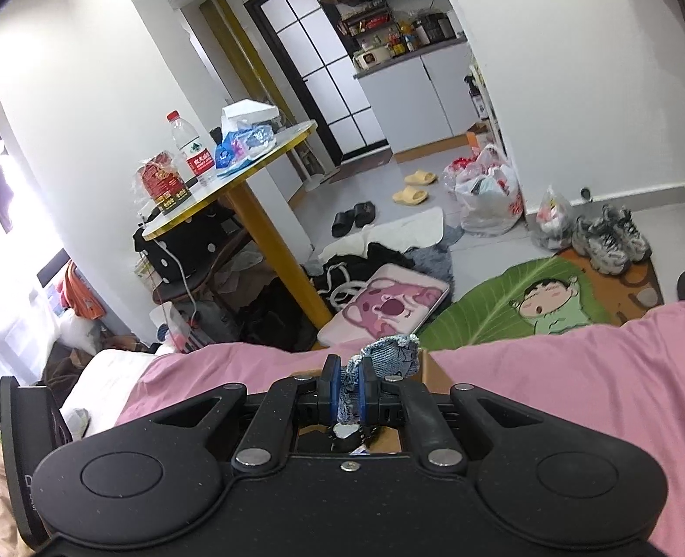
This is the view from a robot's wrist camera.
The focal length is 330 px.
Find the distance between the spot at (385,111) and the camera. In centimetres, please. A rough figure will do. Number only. 208
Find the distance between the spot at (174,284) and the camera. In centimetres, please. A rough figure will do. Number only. 121
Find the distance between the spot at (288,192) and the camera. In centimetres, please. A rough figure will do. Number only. 261
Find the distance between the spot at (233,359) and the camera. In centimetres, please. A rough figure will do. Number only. 53
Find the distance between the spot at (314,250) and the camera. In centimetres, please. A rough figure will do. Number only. 180
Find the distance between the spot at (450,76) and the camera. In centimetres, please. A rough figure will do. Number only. 176
